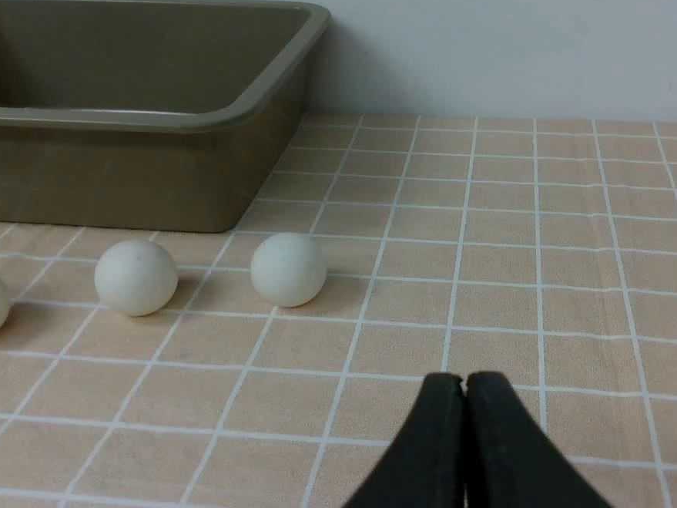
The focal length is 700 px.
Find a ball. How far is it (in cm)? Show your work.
Location: (288, 267)
Opposite edges: (250, 270), (326, 270)
Apparent size = 326 - 250 = 76 px
True size ~ 4.0 cm
Depth = focal length * true size / apparent size = 700 * 4.0 / 76 = 36.8 cm
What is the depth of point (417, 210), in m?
0.471
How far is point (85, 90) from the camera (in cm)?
58.6
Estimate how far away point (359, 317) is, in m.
0.379
